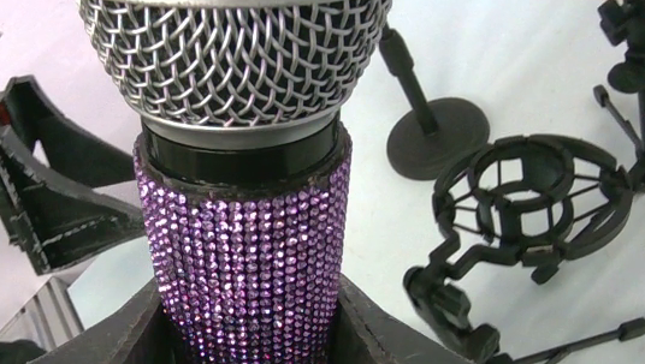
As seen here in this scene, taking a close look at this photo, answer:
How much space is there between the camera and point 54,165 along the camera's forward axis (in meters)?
0.408

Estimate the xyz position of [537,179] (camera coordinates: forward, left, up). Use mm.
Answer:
(292, -113, 1)

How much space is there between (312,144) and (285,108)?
1.2cm

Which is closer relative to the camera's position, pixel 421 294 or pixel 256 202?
pixel 256 202

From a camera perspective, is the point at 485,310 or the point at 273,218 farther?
the point at 485,310

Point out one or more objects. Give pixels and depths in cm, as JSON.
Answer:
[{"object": "microphone", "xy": [246, 256], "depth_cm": 8.8}]

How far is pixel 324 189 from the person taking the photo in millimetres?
89

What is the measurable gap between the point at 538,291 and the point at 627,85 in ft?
0.567

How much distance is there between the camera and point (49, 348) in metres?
0.686

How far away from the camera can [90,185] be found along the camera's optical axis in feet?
1.391

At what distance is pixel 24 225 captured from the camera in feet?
1.005

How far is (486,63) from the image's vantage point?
646mm

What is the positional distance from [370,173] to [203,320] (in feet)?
1.732

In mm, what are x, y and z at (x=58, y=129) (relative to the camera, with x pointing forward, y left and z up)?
(397, 213, 43)

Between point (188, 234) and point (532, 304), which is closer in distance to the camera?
point (188, 234)

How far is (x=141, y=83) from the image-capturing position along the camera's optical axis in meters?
0.073

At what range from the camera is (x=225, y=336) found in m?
0.099
